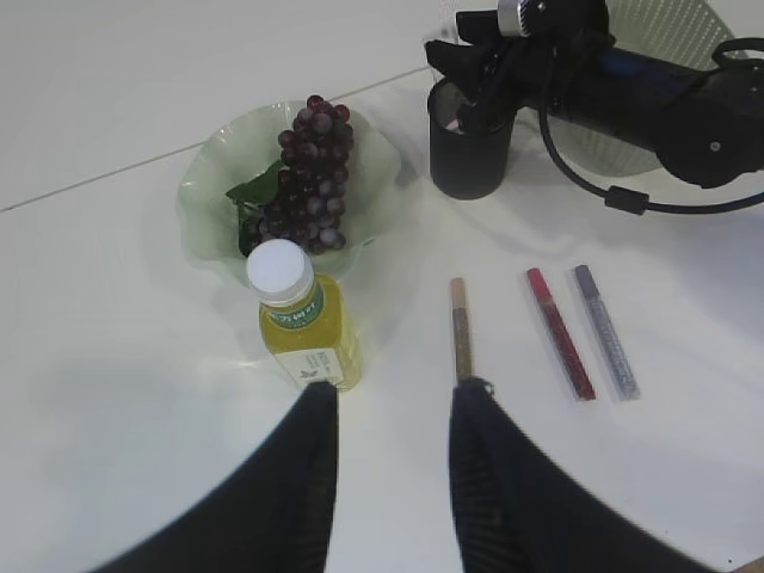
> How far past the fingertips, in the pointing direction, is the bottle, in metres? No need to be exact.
0.26 meters ahead.
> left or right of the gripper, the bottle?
Easy: left.
